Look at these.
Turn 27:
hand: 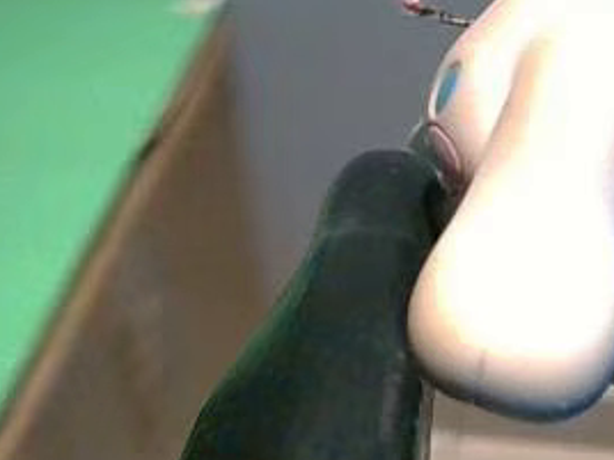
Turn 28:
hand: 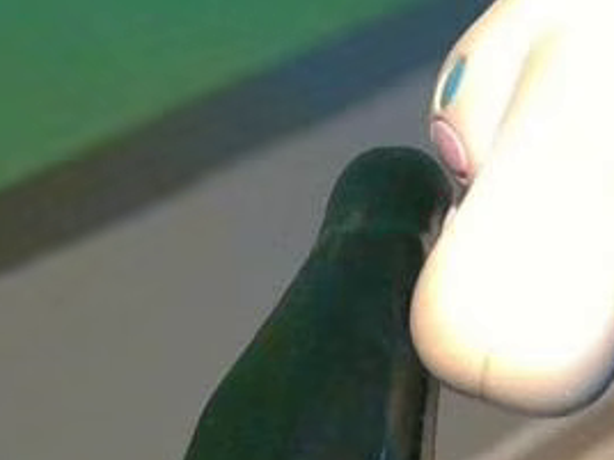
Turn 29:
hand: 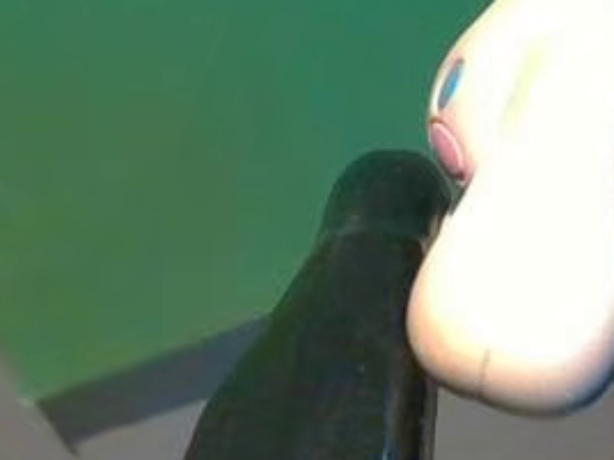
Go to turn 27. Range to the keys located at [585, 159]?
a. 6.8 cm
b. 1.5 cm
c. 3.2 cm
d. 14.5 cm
a

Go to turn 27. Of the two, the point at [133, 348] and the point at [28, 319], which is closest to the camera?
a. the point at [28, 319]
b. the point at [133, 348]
a

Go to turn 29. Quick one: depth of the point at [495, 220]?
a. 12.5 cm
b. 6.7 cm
b

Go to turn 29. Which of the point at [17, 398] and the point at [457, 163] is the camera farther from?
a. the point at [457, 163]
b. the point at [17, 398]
b

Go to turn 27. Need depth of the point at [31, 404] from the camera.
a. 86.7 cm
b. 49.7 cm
b

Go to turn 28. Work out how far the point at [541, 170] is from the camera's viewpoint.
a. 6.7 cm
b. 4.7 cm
a

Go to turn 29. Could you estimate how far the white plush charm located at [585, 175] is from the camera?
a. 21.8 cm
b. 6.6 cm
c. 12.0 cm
b

